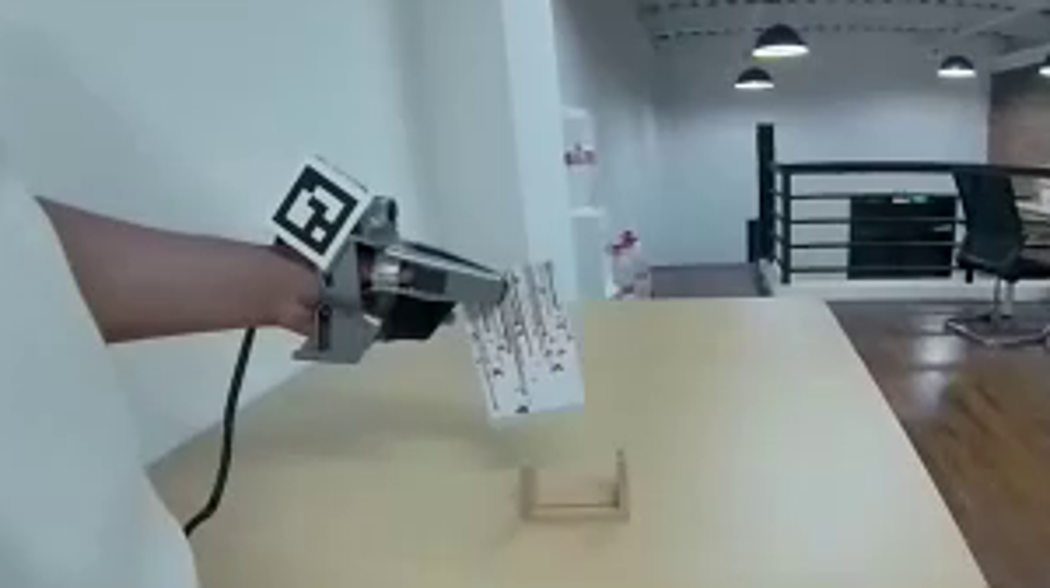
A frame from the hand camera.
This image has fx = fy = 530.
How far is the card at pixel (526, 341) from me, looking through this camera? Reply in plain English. Measured from the camera, the card at pixel (526, 341) is 44.0 cm away.
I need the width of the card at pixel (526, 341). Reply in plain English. The estimated width of the card at pixel (526, 341) is 8.7 cm.
